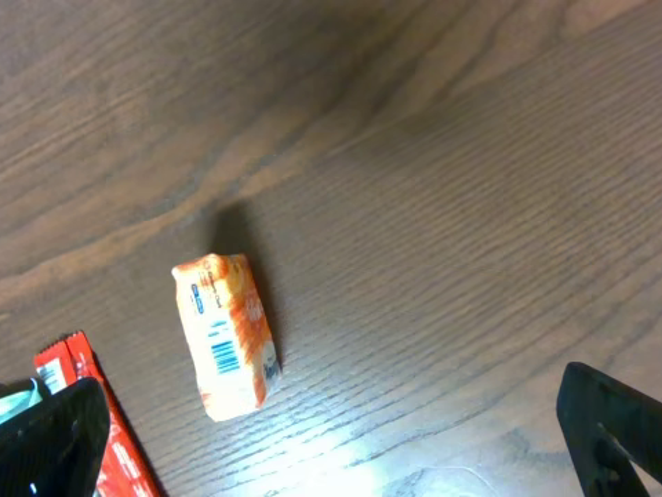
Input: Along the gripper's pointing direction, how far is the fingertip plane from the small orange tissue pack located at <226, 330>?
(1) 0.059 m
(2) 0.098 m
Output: (2) 0.098 m
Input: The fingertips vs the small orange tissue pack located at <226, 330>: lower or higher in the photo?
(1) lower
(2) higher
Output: (1) lower
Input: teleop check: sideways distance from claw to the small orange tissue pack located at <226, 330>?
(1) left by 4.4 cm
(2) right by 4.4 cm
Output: (1) left by 4.4 cm
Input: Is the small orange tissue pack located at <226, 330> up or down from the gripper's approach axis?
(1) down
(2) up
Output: (1) down
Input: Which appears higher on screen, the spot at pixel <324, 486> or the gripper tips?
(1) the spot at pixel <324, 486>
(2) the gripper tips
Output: (2) the gripper tips
